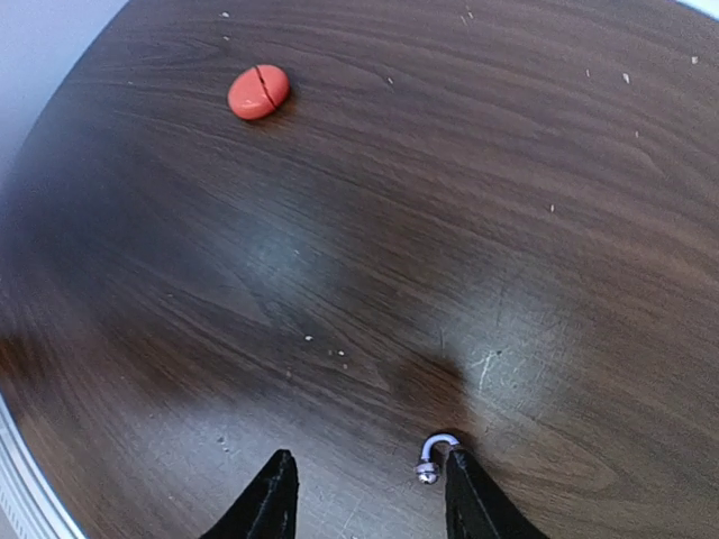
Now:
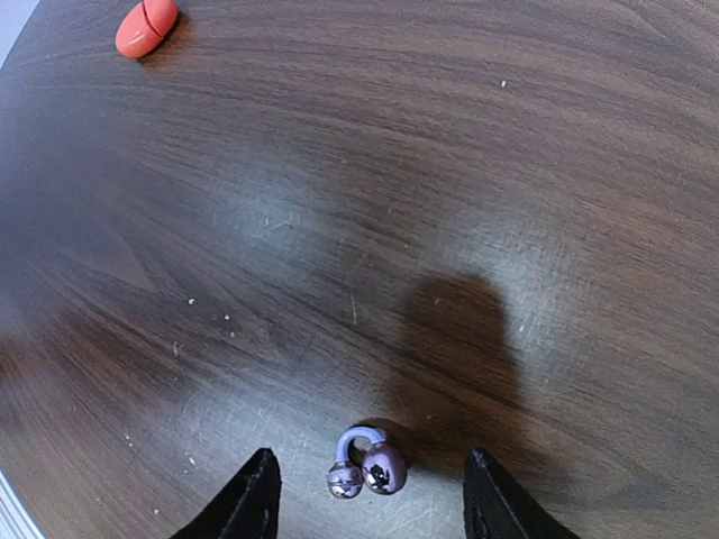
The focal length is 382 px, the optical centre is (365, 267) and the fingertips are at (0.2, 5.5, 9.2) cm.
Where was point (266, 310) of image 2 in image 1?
[376, 350]
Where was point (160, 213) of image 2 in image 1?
[280, 264]
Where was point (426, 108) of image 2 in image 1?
[499, 220]
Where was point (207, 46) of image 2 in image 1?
[319, 128]
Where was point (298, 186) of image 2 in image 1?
[405, 264]
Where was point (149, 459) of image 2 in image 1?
[245, 462]
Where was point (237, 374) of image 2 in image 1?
[346, 395]
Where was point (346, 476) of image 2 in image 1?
[430, 468]
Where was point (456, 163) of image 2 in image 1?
[517, 262]
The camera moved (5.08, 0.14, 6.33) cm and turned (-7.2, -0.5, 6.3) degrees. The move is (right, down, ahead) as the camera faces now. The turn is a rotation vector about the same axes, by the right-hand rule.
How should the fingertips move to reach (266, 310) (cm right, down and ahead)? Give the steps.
Same point in image 1: (376, 350)
Lens distortion: small
Without the rotation = (376, 350) rotated by (7.2, 0.5, -6.3) degrees = (385, 299)
Disparity in x = 385 − 266 = 119 px
Pixels from centre = 385 − 365 = 20 px
Depth = (focal length × move right − pixels from centre × move ahead) ÷ disparity = (382 × 5.08 − 20 × 6.33) ÷ 119 = (1940.56 − 126.6) ÷ 119 = 1813.96 ÷ 119 = 15.2 cm
Right of the camera = (x − centre x) × depth ÷ focal length = (266 − 365) × 15.2 ÷ 382 = -3.9 cm
Down from the camera = (y − centre y) × depth ÷ focal length = (310 − 267) × 15.2 ÷ 382 = 1.7 cm
From the fingertips = (right, down, depth) − fingertips = (-3.9, 1.7, 15.2) − (0.2, 5.5, 9.2) = (-4.1, -3.8, 6.0) cm
Between the fingers? no
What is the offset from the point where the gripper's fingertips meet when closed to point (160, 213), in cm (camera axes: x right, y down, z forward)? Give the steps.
Same point in image 1: (280, 264)
Lens distortion: too large to triangulate
Depth ≈ 17.4 cm
Right of the camera ≈ -10.4 cm
Down from the camera ≈ -2.7 cm
From the fingertips = (right, down, depth) − fingertips = (-10.4, -2.7, 17.4) − (0.2, 5.5, 9.2) = (-10.6, -8.2, 8.2) cm
Between the fingers? no
